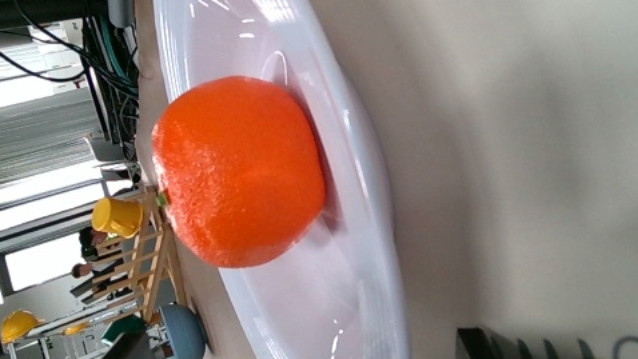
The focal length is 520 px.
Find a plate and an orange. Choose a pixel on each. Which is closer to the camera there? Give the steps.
Plate: pixel (319, 310), depth ≈ 22.3 cm
Orange: pixel (234, 140), depth ≈ 17.7 cm
Comparison: 17.7 < 22.3
Closer to the camera: orange
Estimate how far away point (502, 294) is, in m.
0.14
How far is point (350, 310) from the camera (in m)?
0.20
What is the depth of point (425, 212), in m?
0.16
